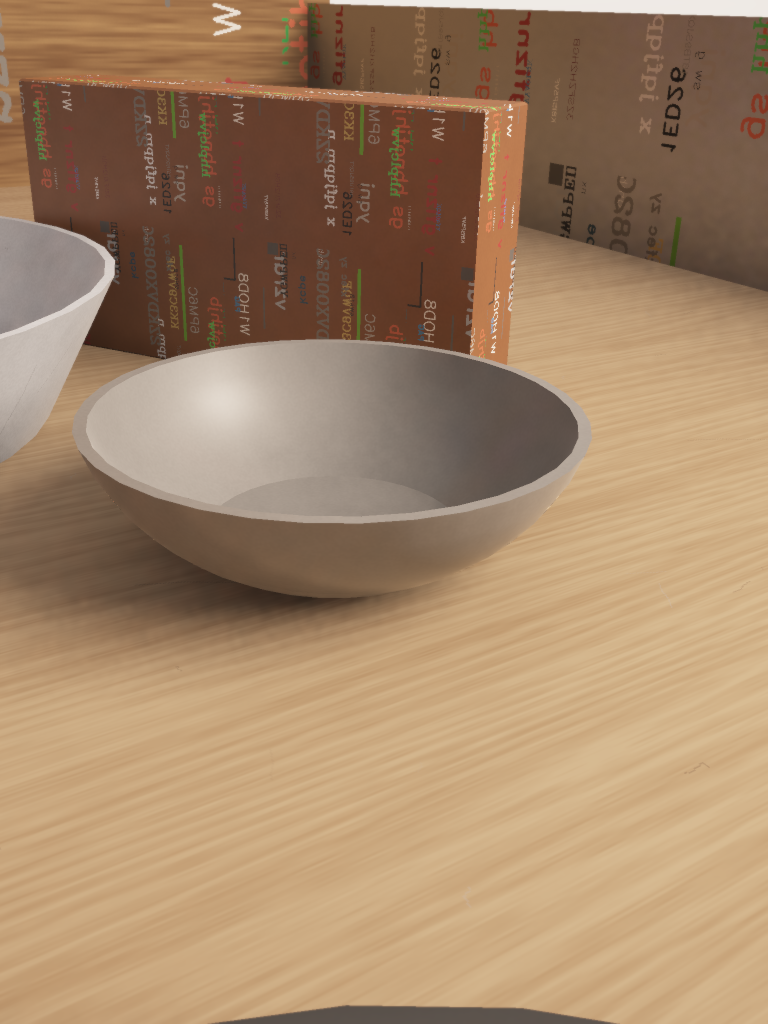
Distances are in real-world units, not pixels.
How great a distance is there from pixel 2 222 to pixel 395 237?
16.0cm

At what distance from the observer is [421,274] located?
33.9 cm

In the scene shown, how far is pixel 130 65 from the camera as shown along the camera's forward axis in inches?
29.75

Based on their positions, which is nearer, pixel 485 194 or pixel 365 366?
pixel 365 366

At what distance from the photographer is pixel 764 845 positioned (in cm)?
17.3

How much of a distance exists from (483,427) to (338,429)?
0.138 feet

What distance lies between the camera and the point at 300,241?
353mm

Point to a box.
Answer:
(282, 210)

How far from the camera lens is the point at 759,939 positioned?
0.510 ft

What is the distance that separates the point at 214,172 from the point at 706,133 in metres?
0.288

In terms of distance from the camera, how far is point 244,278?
14.48 inches

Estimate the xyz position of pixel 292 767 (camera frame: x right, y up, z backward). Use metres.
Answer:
(-0.016, -0.045, -0.188)

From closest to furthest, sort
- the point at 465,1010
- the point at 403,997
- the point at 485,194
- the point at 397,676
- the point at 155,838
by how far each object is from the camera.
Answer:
the point at 465,1010
the point at 403,997
the point at 155,838
the point at 397,676
the point at 485,194

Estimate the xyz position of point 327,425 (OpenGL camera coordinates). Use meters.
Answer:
(-0.016, 0.024, -0.301)

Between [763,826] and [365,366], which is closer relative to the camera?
[763,826]

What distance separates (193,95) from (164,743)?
23.9 cm

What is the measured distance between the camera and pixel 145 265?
0.384m

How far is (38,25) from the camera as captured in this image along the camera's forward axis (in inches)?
28.08
